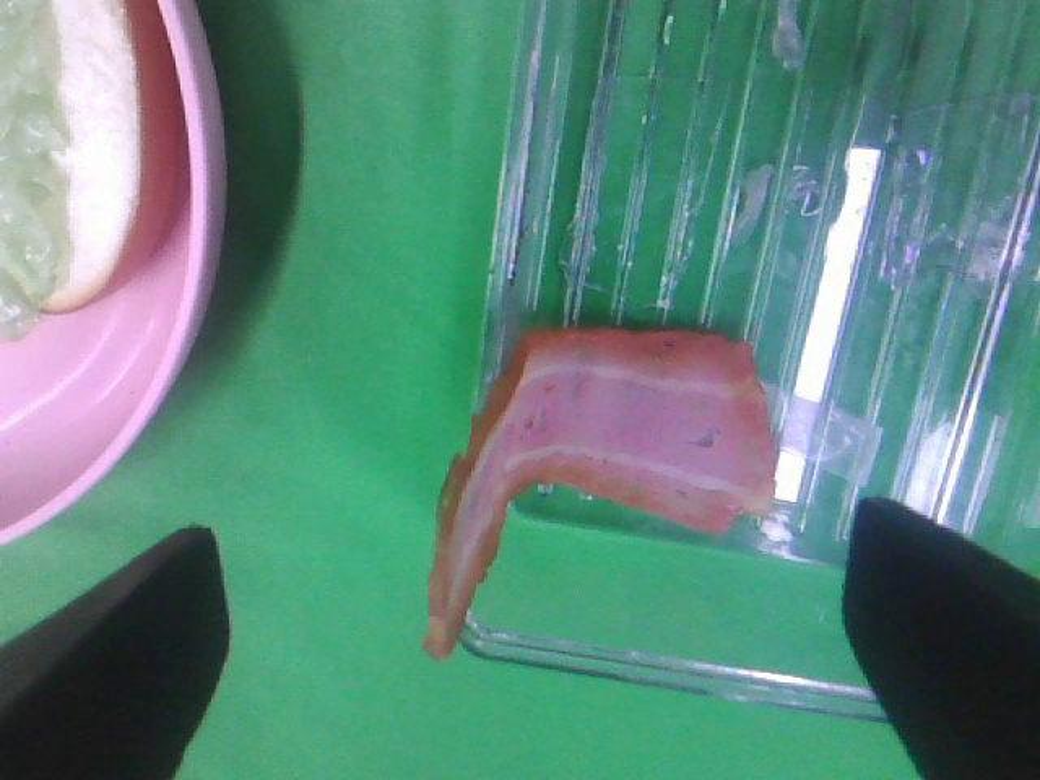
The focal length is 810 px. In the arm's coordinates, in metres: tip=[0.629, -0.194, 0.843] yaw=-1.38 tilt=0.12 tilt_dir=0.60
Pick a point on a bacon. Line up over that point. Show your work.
Bacon: at (647, 421)
Spot straight below the gripper: (529, 415)
Gap right in the picture ≈ 0.029 m
Gap up in the picture ≈ -0.004 m
Picture right, in the arm's axes = (cos(yaw), sin(yaw)) = (cos(-1.38), sin(-1.38)) = (0.190, -0.982)
Picture up, in the arm's axes = (-sin(yaw), cos(yaw)) = (0.982, 0.190)
Move = gap right × picture right + gap up × picture up = 0.029 × (0.190, -0.982) + (-0.004) × (0.982, 0.190) = (0.002, -0.029) m
Goal = tip + move = (0.629, -0.194) + (0.002, -0.029) = (0.631, -0.223) m
Length of the move = √(0.002² + (-0.029)²) = 0.029 m
Lined up already (within 0.02 m)? 0.029 ≥ 0.02, so no
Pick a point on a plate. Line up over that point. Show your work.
Plate: at (88, 377)
Spot straight below the gripper: (529, 415)
Gap right in the picture ≈ -0.110 m
Gap up in the picture ≈ 0.004 m
Picture right, in the arm's axes = (cos(yaw), sin(yaw)) = (cos(-1.38), sin(-1.38)) = (0.190, -0.982)
Picture up, in the arm's axes = (-sin(yaw), cos(yaw)) = (0.982, 0.190)
Move = gap right × picture right + gap up × picture up = -0.110 × (0.190, -0.982) + 0.004 × (0.982, 0.190) = (-0.017, 0.109) m
Goal = tip + move = (0.629, -0.194) + (-0.017, 0.109) = (0.612, -0.085) m
Length of the move = √((-0.017)² + 0.109²) = 0.110 m
Lined up already (within 0.02 m)? 0.110 ≥ 0.02, so no
